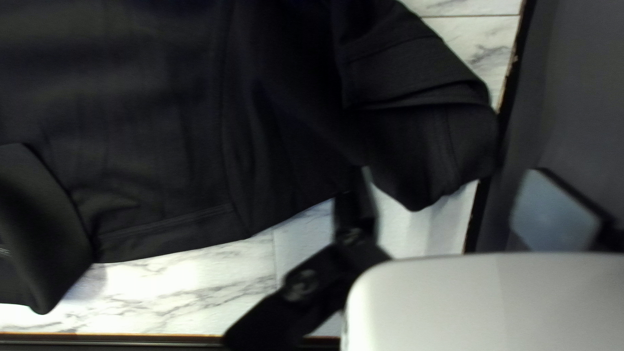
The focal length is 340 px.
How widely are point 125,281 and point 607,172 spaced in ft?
1.230

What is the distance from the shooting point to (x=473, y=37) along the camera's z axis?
0.202 meters

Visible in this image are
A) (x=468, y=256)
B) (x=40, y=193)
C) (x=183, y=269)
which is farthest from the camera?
(x=183, y=269)

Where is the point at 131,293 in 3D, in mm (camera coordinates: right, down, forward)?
(-160, 107, 316)

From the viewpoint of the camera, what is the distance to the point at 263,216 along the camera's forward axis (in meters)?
0.268

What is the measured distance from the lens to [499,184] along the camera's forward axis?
0.820ft

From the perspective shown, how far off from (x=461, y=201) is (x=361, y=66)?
129mm

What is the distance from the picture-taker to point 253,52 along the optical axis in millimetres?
209

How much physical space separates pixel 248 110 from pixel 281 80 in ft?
0.103

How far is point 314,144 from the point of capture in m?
0.237

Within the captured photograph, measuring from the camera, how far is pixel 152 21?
0.204m

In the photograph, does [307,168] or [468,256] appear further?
[307,168]

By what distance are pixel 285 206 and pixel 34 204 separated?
187mm

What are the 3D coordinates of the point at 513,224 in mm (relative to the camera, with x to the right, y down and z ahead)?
(94, 21, 155)

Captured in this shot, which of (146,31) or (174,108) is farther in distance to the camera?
(174,108)

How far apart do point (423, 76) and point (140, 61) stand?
0.573ft

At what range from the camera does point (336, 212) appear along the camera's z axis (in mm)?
129

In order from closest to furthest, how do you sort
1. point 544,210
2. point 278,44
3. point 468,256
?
point 468,256, point 544,210, point 278,44

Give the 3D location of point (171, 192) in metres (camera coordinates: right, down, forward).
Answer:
(-0.102, 0.012, 0.261)

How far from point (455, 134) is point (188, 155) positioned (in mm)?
183

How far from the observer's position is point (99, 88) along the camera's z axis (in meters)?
0.224

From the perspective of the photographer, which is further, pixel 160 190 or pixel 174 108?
pixel 160 190

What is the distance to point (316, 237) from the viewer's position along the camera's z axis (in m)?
0.279
